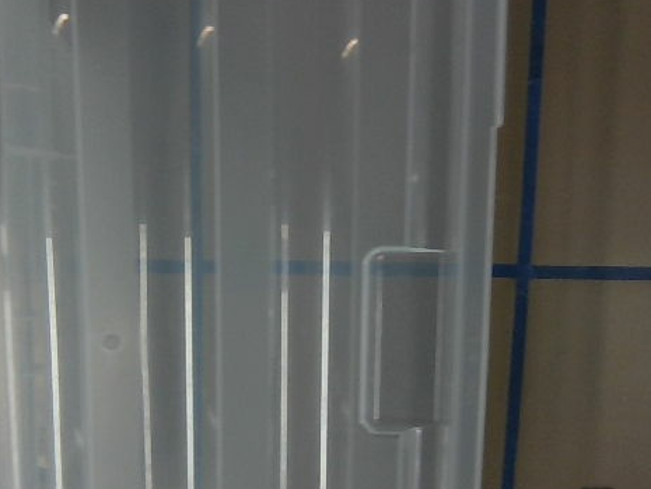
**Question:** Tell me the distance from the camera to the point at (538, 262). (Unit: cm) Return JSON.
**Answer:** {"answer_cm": 46.7}

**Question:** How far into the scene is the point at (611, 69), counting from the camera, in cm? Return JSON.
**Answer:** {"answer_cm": 45.5}

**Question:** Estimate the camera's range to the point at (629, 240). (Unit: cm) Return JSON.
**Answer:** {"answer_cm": 46.5}

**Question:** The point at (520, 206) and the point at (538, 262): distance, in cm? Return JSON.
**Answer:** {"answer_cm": 4.3}

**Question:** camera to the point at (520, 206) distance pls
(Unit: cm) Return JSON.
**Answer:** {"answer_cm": 46.4}

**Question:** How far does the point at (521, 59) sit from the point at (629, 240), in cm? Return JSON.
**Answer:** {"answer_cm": 14.9}

